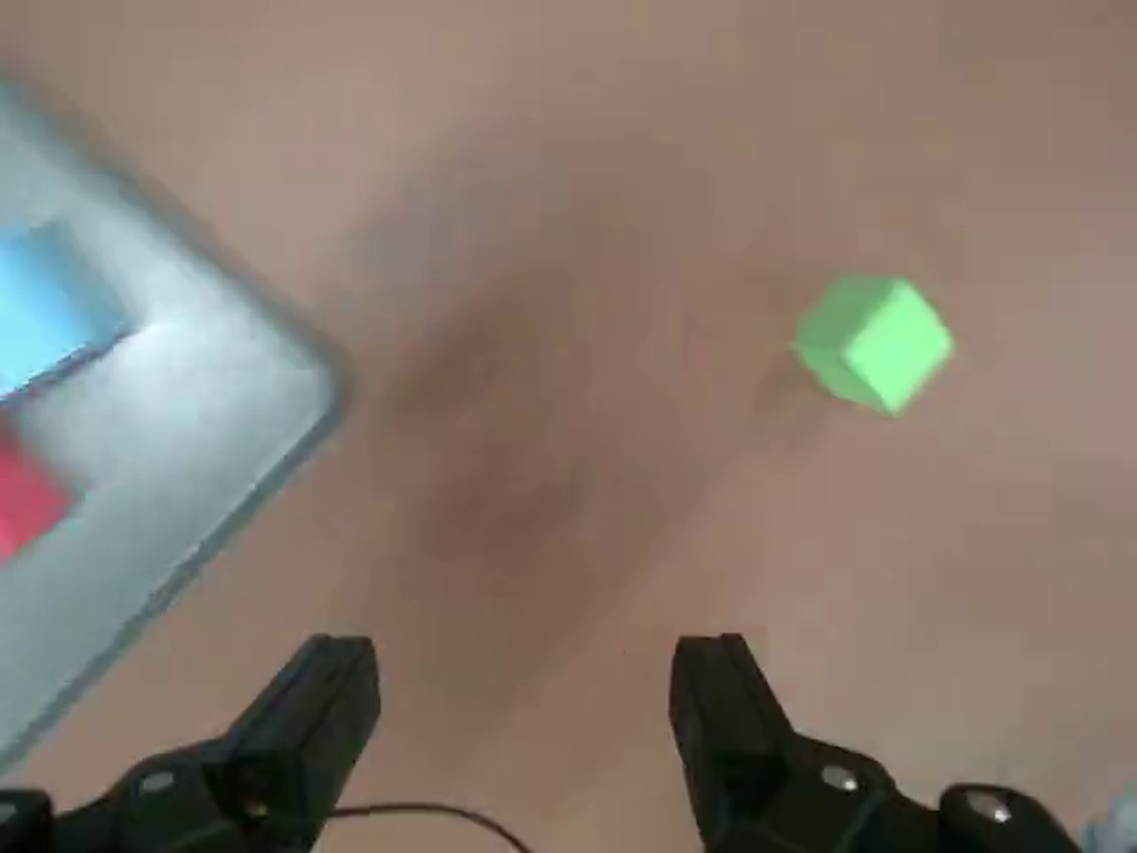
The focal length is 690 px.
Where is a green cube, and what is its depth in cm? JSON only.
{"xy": [874, 342], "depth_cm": 41.6}
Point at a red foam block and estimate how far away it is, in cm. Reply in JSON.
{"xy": [32, 502], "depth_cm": 33.2}
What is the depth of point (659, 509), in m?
0.467
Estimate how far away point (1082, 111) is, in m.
0.499
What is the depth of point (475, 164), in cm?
38.1
